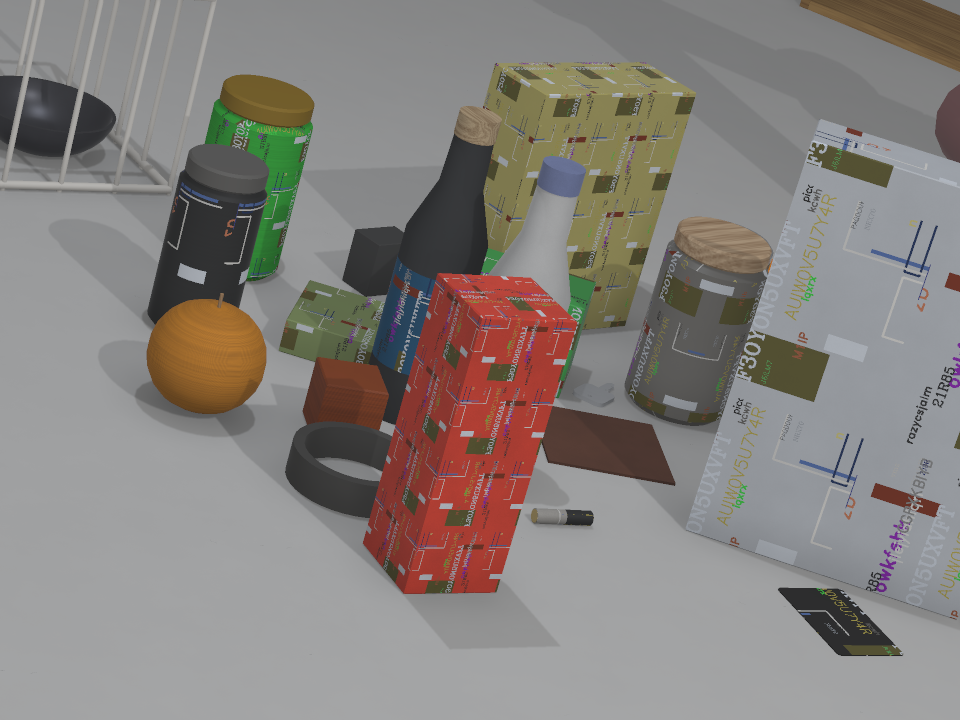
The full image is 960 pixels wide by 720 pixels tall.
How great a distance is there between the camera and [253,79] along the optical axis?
7.334 feet

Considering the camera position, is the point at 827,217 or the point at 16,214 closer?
the point at 827,217

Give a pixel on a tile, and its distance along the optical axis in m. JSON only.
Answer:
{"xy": [605, 445], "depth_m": 2.140}

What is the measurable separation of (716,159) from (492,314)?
1088 mm

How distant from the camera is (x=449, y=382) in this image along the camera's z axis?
1.809 metres

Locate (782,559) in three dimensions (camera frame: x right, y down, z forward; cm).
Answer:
(21.2, 14.0, 204.1)

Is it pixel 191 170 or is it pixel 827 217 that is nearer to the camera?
pixel 827 217

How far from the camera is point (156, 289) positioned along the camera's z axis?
2116 mm

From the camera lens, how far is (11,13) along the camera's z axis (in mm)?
2682

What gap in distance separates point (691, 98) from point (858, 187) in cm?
37.5

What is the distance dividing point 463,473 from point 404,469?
0.047 meters

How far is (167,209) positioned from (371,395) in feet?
1.314

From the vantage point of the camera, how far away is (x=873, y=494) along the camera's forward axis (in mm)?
2011

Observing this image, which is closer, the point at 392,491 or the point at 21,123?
the point at 392,491

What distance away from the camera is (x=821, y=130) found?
6.429 feet

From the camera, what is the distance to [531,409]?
1.828 meters

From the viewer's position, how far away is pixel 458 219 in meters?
2.029

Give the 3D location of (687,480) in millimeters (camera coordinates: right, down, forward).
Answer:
(151, 88, 2127)
